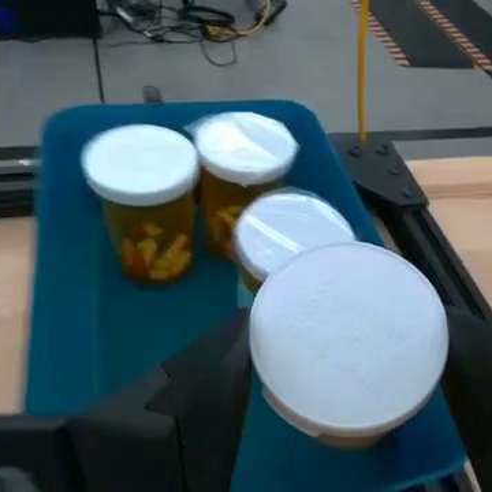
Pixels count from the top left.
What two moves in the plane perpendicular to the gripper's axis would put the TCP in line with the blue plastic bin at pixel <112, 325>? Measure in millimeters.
Left 94 mm, then down 46 mm
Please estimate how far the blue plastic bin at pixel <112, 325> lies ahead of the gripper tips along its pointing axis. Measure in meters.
0.078 m
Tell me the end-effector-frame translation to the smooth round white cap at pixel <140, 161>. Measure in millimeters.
Left 74 mm, then up 26 mm, then forward 81 mm
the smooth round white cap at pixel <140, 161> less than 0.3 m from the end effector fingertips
Yes
